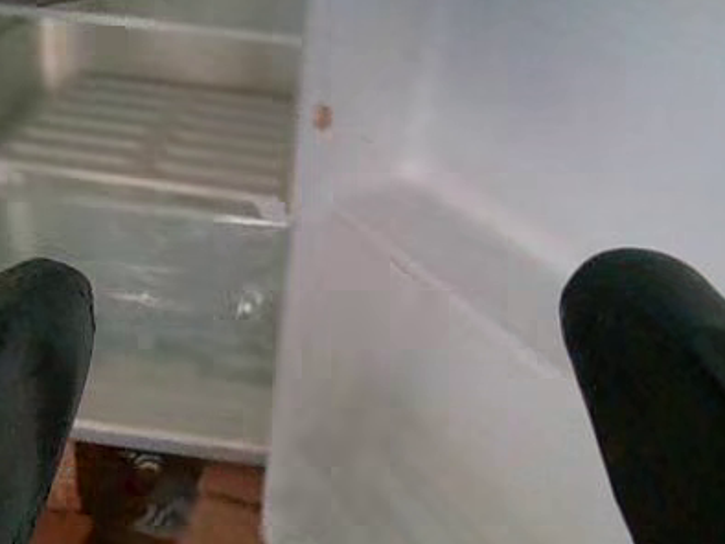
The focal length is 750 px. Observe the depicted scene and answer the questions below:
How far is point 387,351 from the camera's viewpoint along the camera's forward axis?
0.472 m

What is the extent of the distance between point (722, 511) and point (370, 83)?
1.132 feet

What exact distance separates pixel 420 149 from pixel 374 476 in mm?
230

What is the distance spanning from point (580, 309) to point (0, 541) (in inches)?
2.94

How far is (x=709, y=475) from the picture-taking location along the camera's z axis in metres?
0.076

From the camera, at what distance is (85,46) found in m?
0.846

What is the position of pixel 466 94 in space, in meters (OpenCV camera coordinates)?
(0.053, -0.092, 0.392)

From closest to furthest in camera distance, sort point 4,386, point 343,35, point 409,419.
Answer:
point 4,386
point 343,35
point 409,419

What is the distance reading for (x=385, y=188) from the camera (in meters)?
0.432

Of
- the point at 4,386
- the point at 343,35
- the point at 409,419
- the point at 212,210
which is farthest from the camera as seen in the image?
the point at 212,210

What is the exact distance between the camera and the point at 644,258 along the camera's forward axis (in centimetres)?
9.7

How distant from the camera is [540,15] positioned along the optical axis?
13.68 inches

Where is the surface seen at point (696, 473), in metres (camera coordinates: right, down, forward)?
(0.032, 0.020, 0.078)

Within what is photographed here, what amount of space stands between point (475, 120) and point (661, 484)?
0.330 meters

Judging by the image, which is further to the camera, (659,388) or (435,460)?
(435,460)

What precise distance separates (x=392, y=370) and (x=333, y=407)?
69mm

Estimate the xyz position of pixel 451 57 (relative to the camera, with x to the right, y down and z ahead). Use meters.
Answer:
(0.044, -0.109, 0.385)

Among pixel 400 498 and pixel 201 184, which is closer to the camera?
pixel 400 498

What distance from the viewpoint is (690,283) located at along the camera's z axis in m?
0.090

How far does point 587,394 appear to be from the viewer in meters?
0.102

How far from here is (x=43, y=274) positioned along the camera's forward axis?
3.49 inches

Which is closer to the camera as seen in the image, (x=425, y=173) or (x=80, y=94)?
(x=425, y=173)

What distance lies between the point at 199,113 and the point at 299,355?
407mm
